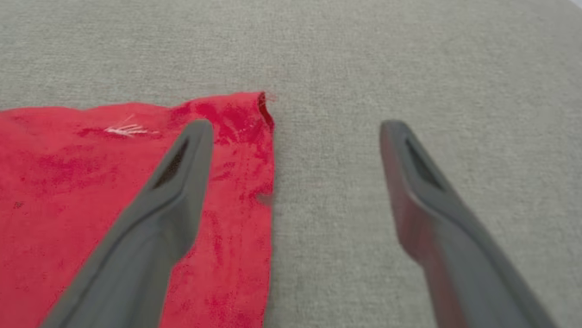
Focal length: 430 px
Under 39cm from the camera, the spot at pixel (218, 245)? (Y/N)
Y
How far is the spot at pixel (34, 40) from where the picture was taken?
The distance between the lens and the spot at pixel (34, 40) is 27.1cm.
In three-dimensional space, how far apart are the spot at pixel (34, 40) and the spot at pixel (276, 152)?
Measured in 3D, the distance from the spot at pixel (34, 40) to the spot at pixel (276, 152) is 19.0cm.
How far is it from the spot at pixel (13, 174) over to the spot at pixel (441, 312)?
The estimated distance from the spot at pixel (441, 312) to the spot at pixel (13, 174) is 19.6cm.
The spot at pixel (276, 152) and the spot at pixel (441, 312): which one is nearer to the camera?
Comparing the spot at pixel (276, 152) with the spot at pixel (441, 312), the nearer to the camera is the spot at pixel (441, 312).
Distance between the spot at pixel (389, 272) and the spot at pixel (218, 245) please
The real-world distance between the spot at pixel (389, 272) and the spot at pixel (218, 245) is approximately 7.1cm.
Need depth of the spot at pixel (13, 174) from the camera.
In this image, the depth of the spot at pixel (13, 174) is roughly 19.6cm.
